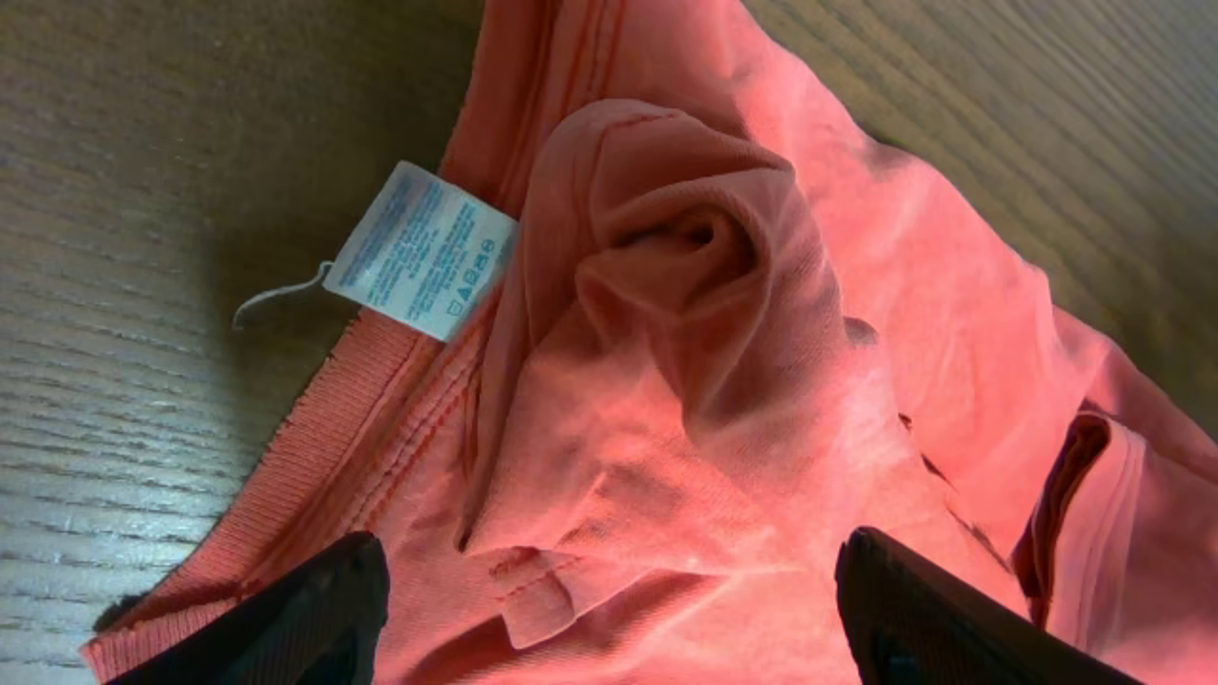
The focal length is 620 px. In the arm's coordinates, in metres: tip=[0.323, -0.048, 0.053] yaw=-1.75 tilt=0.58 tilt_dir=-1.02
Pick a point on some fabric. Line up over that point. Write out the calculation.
Fabric: at (767, 364)
Going straight down, the gripper lands at: (520, 483)
Offset right in the picture: about 0.045 m
Offset up in the picture: about 0.026 m
Picture right, in the arm's axes = (cos(yaw), sin(yaw)) = (cos(-1.75), sin(-1.75)) = (-0.178, -0.984)
Picture up, in the arm's axes = (-sin(yaw), cos(yaw)) = (0.984, -0.178)
Move = offset right * picture right + offset up * picture up = 0.045 * (-0.178, -0.984) + 0.026 * (0.984, -0.178) = (0.018, -0.049) m
New position = tip + move = (0.323, -0.048) + (0.018, -0.049) = (0.341, -0.097) m
Distance to move = sqrt(0.018^2 + (-0.049)^2) = 0.052 m
Lined up before the move (within 0.02 m)? 0.052 >= 0.02, so no
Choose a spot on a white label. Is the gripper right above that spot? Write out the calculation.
White label: at (421, 263)
Going straight down, the gripper lands at: (520, 483)
Offset right in the picture: about -0.018 m
Offset up in the picture: about 0.048 m
Picture right, in the arm's axes = (cos(yaw), sin(yaw)) = (cos(-1.75), sin(-1.75)) = (-0.178, -0.984)
Picture up, in the arm's axes = (-sin(yaw), cos(yaw)) = (0.984, -0.178)
Move = offset right * picture right + offset up * picture up = -0.018 * (-0.178, -0.984) + 0.048 * (0.984, -0.178) = (0.050, 0.009) m
New position = tip + move = (0.323, -0.048) + (0.050, 0.009) = (0.373, -0.039) m
Distance to move = sqrt(0.050^2 + 0.009^2) = 0.051 m
Lined up (within 0.02 m)? 0.051 >= 0.02, so no
